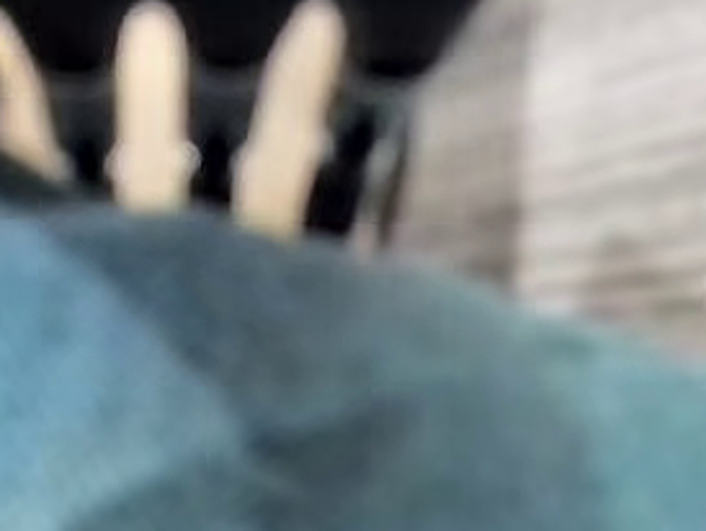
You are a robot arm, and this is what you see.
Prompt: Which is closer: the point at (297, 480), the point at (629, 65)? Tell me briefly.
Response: The point at (297, 480) is nearer.

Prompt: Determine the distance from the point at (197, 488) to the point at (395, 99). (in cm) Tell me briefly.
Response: 6.2 centimetres or so.

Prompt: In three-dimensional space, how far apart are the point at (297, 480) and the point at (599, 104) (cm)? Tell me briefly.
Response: About 25.8 centimetres apart.

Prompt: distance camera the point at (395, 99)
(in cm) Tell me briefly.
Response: 11.9 centimetres or so.

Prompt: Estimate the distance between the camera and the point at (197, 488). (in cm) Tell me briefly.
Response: It's roughly 8.2 centimetres from the lens.

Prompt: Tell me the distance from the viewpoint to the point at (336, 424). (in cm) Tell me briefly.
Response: Maybe 9.0 centimetres.

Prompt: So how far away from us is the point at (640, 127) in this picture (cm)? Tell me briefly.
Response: It's roughly 30.4 centimetres from the lens.

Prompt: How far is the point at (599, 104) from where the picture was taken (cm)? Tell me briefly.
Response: The depth is 31.7 centimetres.

